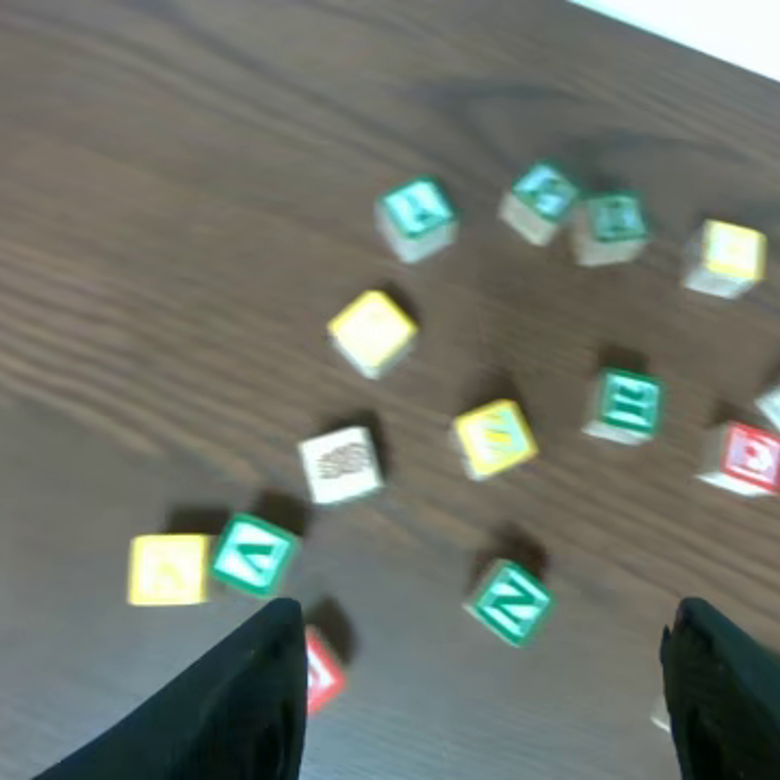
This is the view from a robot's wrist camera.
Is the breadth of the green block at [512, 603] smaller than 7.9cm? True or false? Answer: True
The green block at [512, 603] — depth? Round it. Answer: 33cm
